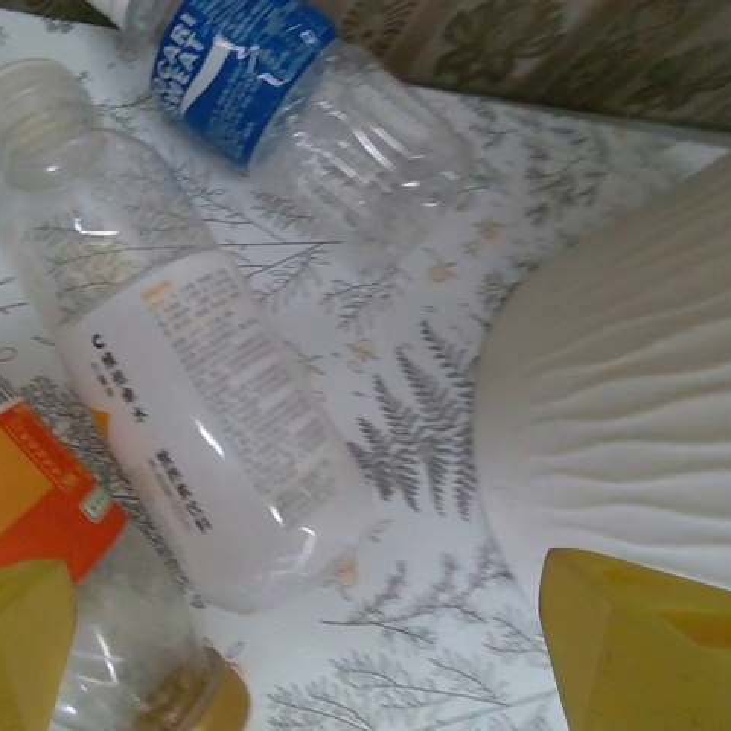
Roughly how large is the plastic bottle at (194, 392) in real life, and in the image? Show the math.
Real size ≈ 18.9 cm
Opposite edges: (0, 72), (310, 582)
Size in pixels = sqrt((310 - 0)^2 + (582 - 72)^2) = 597 px
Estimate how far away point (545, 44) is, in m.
0.31
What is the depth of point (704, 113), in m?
0.39
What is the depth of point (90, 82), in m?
0.25
